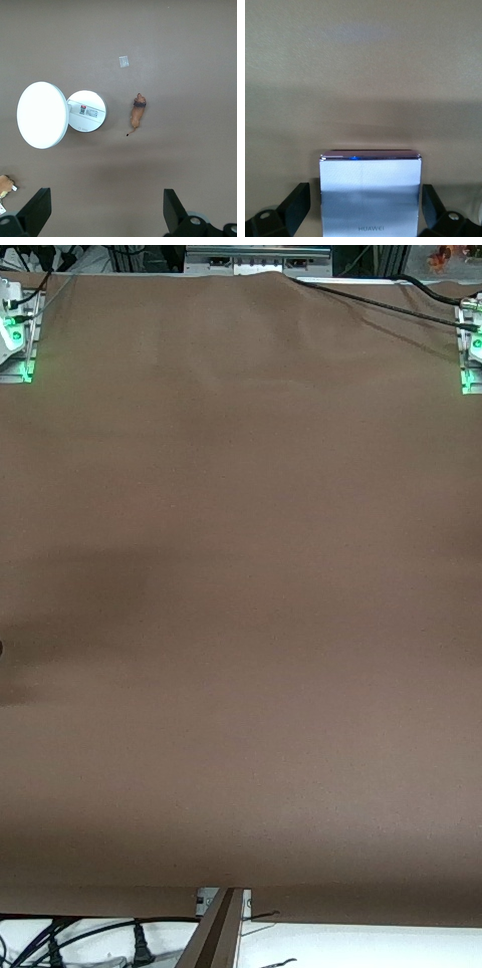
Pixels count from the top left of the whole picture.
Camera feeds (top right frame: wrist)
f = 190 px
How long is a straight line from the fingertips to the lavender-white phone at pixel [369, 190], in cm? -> 2.0 cm
